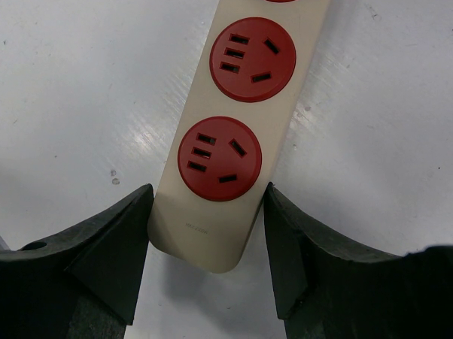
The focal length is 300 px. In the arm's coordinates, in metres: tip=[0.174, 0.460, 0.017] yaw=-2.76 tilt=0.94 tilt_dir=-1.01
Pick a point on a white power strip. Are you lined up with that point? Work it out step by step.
White power strip: at (205, 231)
Going straight down, the gripper lands at: (207, 193)
Offset right in the image ~ 0.005 m
Offset up in the image ~ -0.015 m
Image right, in the arm's axes = (cos(yaw), sin(yaw)) = (cos(-2.76), sin(-2.76)) = (-0.928, -0.372)
Image up, in the arm's axes = (-sin(yaw), cos(yaw)) = (0.372, -0.928)
Move = offset right * image right + offset up * image up = 0.005 * (-0.928, -0.372) + (-0.015) * (0.372, -0.928) = (-0.010, 0.012) m
New position = tip + move = (0.174, 0.460) + (-0.010, 0.012) = (0.164, 0.472) m
Length of the move = sqrt((-0.010)**2 + 0.012**2) = 0.016 m
Lined up (within 0.02 m)? 0.016 < 0.02, so yes
